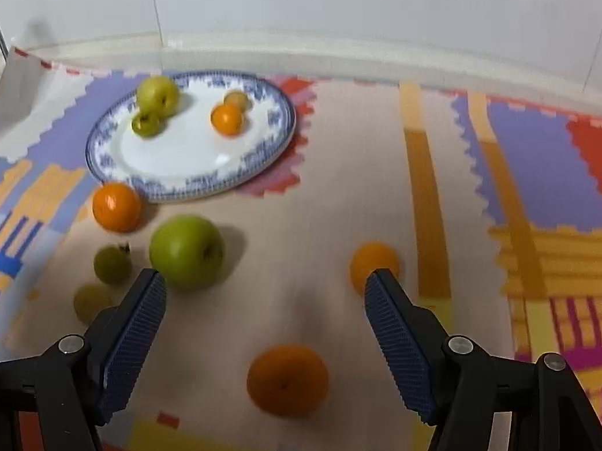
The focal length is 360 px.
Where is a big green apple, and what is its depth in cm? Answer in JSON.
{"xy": [188, 247], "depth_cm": 20.5}
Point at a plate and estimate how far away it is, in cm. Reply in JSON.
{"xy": [184, 163], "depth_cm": 32.2}
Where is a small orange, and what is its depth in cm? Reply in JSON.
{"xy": [117, 202], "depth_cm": 24.8}
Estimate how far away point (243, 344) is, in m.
0.20
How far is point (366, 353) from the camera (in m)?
0.19
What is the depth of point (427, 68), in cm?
37.2
